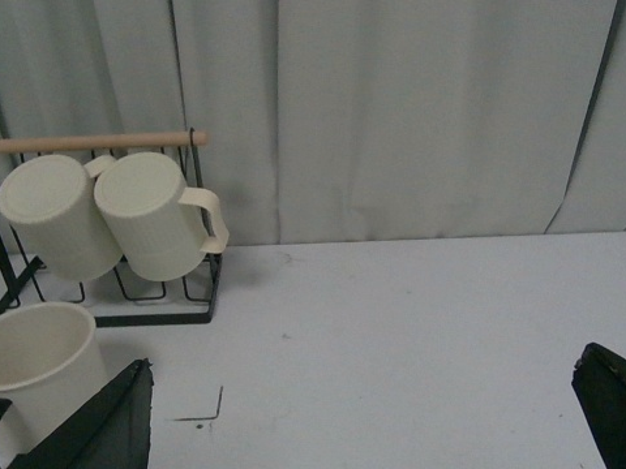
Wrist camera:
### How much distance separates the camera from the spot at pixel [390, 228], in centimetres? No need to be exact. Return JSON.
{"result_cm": 66}

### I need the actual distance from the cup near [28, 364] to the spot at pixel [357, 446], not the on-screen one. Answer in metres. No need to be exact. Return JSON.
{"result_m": 0.27}

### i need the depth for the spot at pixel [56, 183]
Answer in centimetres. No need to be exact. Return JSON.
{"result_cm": 43}

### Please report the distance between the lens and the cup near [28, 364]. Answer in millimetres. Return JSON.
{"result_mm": 409}

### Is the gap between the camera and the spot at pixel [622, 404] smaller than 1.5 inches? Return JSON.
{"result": false}

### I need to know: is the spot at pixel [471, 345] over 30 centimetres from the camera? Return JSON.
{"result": true}

